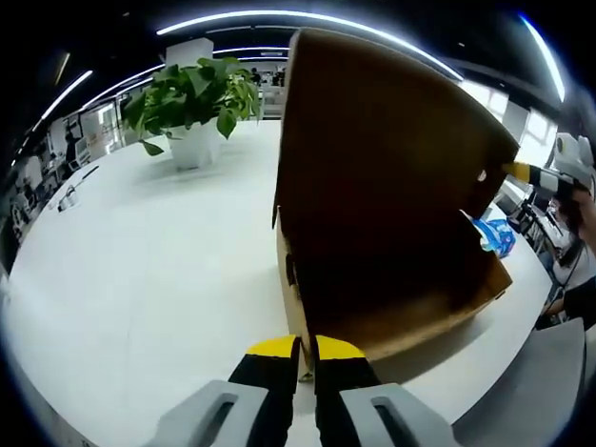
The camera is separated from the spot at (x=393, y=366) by 15.7 cm.
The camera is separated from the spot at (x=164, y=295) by 20.3 cm.
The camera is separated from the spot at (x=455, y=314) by 19.2 cm.
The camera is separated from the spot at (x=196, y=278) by 22.9 cm.
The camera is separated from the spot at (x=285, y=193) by 18.4 cm.
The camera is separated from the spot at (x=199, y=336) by 17.3 cm.
